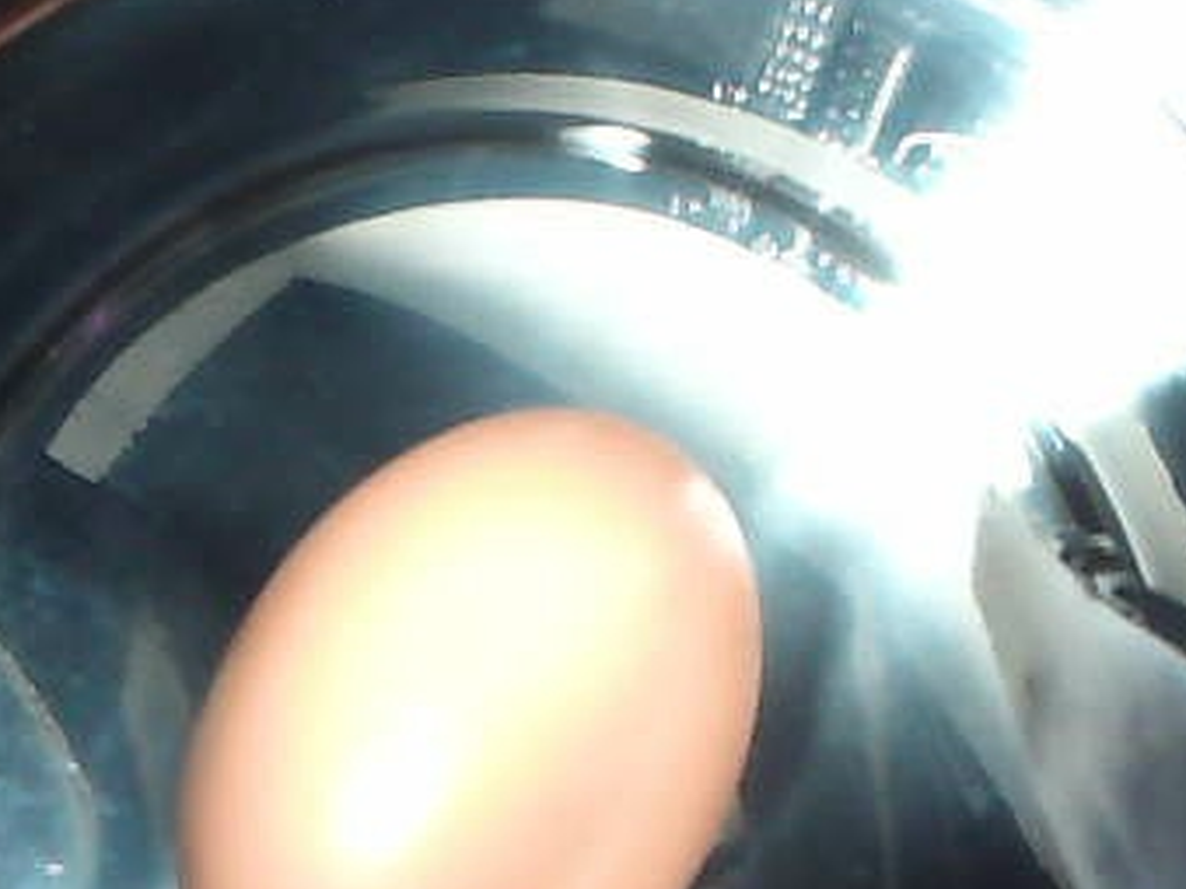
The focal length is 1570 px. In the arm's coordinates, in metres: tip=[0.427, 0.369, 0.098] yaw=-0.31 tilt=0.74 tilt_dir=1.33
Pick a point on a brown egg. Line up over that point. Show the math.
Brown egg: at (481, 733)
Spot straight below the gripper: (453, 559)
Gap right in the image ≈ 0.003 m
Gap up in the image ≈ -0.015 m
Image right, in the arm's axes = (cos(yaw), sin(yaw)) = (cos(-0.31), sin(-0.31)) = (0.952, -0.305)
Image up, in the arm's axes = (-sin(yaw), cos(yaw)) = (0.305, 0.952)
Move = gap right × image right + gap up × image up = 0.003 × (0.952, -0.305) + (-0.015) × (0.305, 0.952) = (-0.002, -0.015) m
New position = tip + move = (0.427, 0.369) + (-0.002, -0.015) = (0.425, 0.354) m
Length of the move = √((-0.002)² + (-0.015)²) = 0.015 m
Lined up before the move (within 0.02 m)? 0.015 < 0.02, so yes
